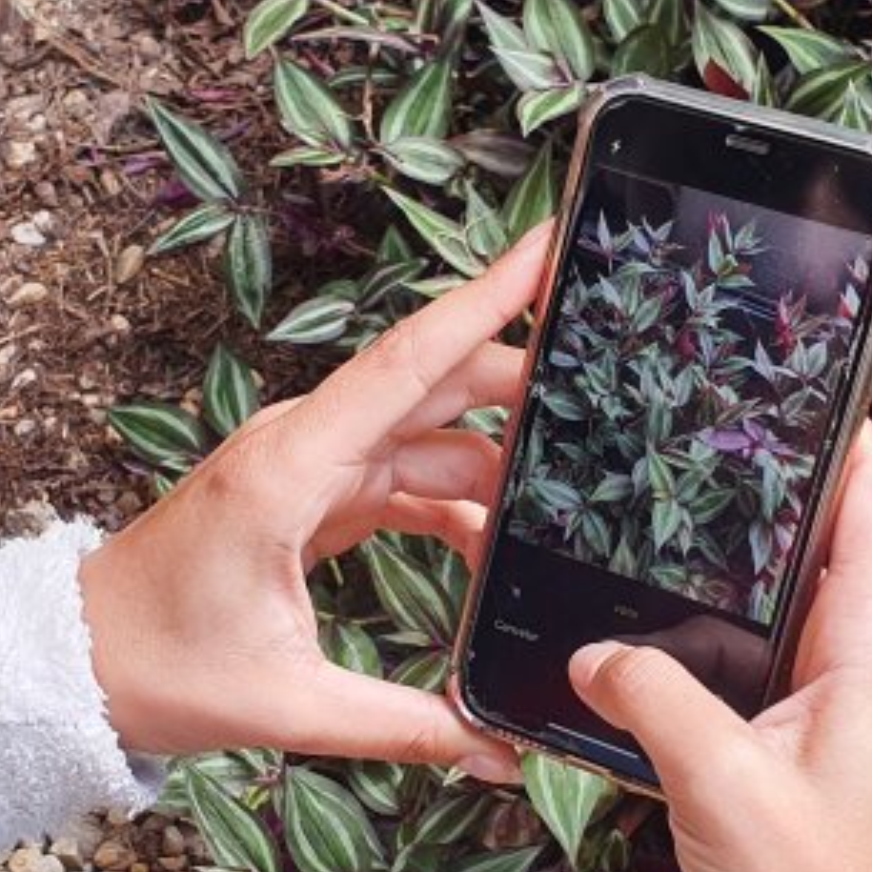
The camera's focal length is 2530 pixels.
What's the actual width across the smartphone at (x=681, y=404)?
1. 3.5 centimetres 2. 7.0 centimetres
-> 2
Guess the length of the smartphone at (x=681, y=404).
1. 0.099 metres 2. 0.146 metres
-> 2
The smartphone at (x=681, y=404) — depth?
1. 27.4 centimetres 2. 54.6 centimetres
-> 2
